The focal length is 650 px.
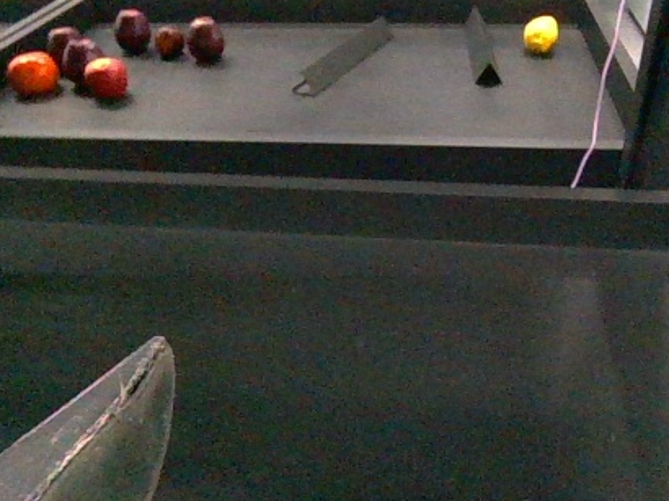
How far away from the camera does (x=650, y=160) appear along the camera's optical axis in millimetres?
740

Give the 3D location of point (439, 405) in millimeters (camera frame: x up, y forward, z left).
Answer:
(-143, 603, -98)

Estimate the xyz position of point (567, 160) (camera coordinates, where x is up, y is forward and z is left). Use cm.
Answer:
(11.7, 82.5, -30.4)

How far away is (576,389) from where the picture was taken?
60.4 centimetres

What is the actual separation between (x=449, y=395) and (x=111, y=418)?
0.56 metres

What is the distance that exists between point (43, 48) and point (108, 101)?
336 mm

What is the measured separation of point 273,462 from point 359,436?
77mm

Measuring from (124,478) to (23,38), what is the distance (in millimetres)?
1488

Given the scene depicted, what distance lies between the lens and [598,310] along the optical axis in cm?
68.7

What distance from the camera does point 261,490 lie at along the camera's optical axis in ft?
1.79

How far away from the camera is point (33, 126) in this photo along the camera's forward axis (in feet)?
3.75

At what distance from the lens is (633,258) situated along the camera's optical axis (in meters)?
0.75

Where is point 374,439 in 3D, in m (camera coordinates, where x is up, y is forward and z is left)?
(-0.166, 0.579, -0.036)

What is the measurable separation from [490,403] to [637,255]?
11.93 inches

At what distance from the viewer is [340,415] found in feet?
1.98

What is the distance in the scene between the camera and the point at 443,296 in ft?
2.38

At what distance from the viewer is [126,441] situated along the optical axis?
8.5 centimetres
